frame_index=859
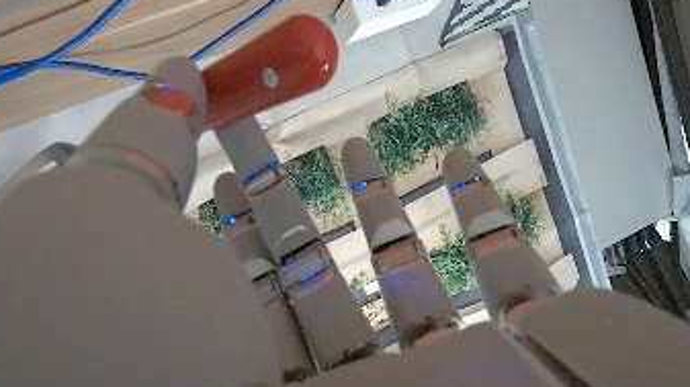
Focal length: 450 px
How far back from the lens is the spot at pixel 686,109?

About 1.89 metres from the camera.

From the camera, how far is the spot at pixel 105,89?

I'd estimate 0.58 metres.

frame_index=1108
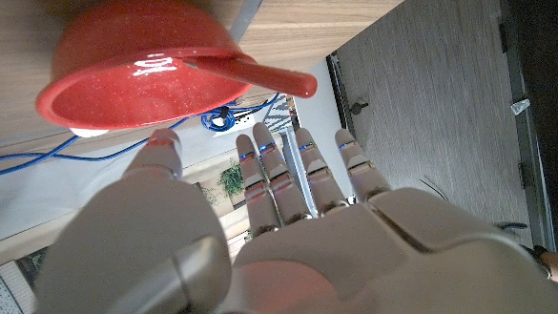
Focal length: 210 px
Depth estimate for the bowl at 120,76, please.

I'd say 0.20 metres.

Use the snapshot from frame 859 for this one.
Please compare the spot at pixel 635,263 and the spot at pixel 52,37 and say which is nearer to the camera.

The spot at pixel 52,37 is the nearer one.

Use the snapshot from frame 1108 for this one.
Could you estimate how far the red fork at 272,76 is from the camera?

I'd say 0.13 metres.

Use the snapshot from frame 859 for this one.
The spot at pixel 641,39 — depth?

1.94 metres, roughly.

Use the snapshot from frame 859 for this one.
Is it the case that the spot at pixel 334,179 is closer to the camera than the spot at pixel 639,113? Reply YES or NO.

YES

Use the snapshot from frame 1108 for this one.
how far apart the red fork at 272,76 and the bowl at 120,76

The distance is about 0.17 metres.

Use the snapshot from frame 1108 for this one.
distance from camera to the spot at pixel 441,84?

It's roughly 1.42 metres from the lens.

